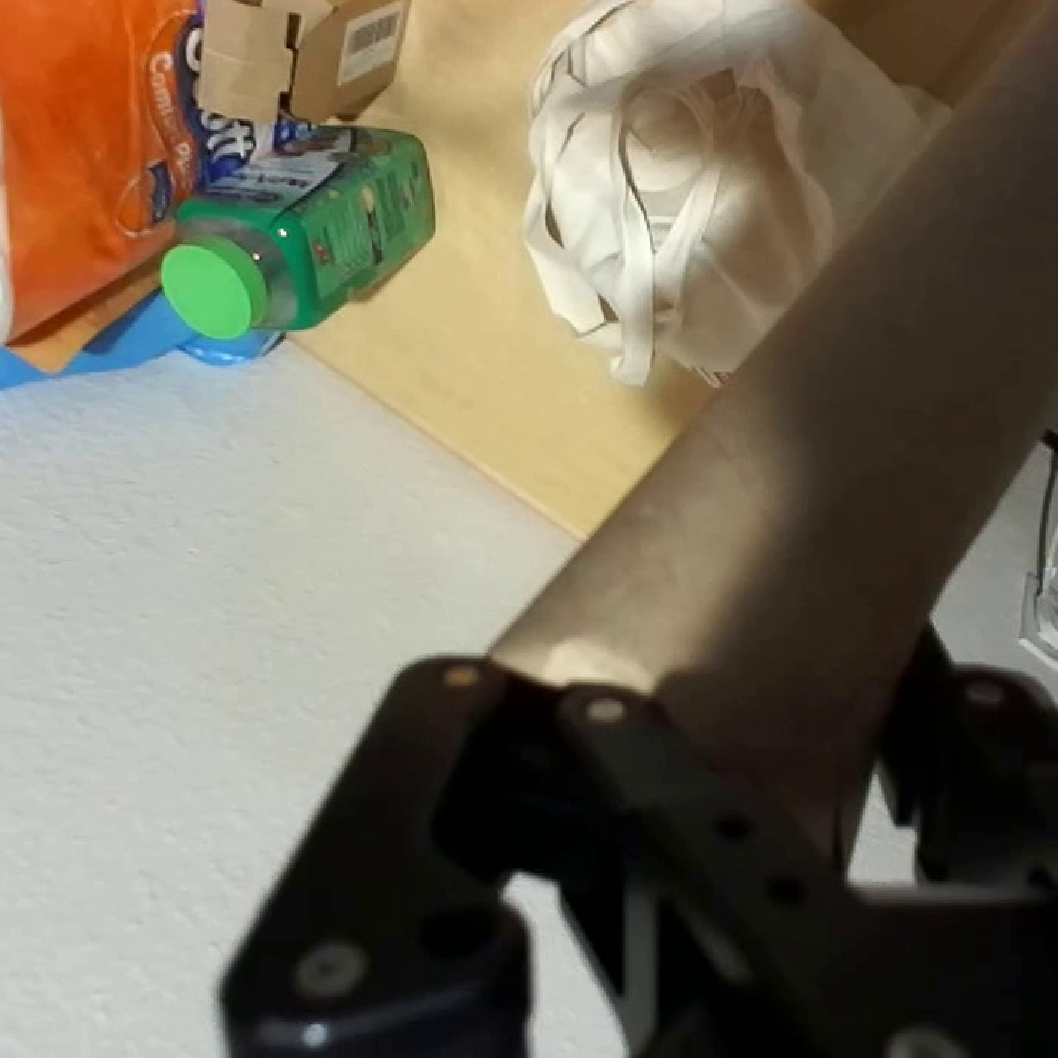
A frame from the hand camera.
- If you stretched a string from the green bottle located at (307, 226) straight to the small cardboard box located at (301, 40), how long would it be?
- Somewhere around 100 mm.
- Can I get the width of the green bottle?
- Just about 105 mm.
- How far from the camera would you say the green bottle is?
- 635 mm.
